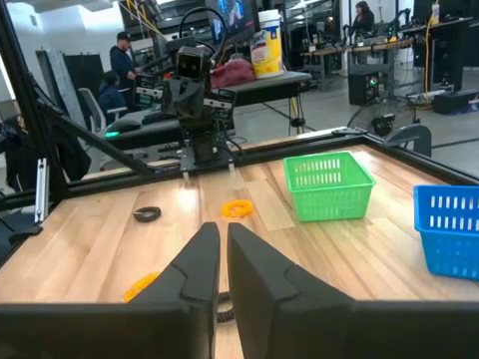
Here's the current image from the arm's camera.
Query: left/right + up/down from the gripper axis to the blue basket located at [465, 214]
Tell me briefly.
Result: Move the gripper 0.307 metres right and 0.112 metres down.
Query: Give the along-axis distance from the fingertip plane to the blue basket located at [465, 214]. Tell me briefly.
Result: About 0.239 metres along the axis.
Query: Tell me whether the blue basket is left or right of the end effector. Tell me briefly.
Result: My answer: right.
